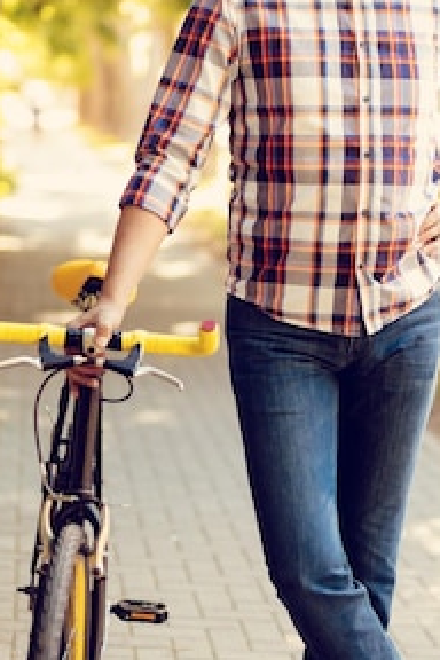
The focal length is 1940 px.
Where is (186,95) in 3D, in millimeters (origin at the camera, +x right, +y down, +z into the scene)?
(-68, -479, 3955)

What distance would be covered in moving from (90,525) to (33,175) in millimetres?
30992

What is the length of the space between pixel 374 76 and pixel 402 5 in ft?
0.60

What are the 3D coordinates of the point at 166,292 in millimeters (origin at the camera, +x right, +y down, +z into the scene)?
(-464, -326, 16709)

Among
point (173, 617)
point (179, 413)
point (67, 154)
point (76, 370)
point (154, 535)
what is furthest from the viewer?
point (67, 154)

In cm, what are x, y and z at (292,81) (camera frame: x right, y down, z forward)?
(15, -51, 394)

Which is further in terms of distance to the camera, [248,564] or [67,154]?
[67,154]

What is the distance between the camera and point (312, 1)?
13.0 feet

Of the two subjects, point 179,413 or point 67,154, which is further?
point 67,154

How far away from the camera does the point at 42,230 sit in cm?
2257

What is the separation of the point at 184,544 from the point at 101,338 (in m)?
3.87

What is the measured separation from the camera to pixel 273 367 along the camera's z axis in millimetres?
4007

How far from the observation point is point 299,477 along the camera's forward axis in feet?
13.1

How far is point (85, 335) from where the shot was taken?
3678 millimetres

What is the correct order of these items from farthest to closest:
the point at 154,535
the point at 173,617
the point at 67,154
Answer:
1. the point at 67,154
2. the point at 154,535
3. the point at 173,617

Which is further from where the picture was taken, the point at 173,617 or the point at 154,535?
the point at 154,535

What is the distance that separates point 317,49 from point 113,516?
4.13 meters

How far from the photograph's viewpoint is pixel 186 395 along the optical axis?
11.2m

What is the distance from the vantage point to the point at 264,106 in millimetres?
3969

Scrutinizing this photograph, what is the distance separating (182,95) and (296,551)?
96 centimetres

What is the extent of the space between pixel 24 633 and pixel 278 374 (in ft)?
7.70

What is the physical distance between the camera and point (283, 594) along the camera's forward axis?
405cm

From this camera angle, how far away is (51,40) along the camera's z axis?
26.7 metres
